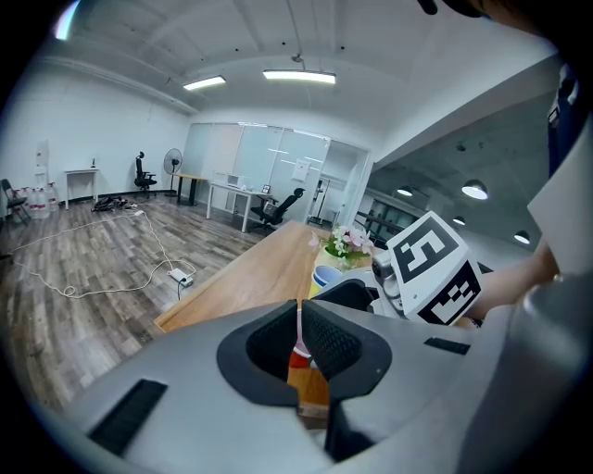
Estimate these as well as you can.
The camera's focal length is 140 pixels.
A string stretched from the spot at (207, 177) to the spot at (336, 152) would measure 3.7 meters.
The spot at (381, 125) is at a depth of 2.4 meters.
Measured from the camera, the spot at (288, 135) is 3.0 meters away.
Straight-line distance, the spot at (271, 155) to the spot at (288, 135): 0.6 meters.
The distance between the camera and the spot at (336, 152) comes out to 3.1 meters.
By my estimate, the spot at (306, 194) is 3.2 meters from the camera.
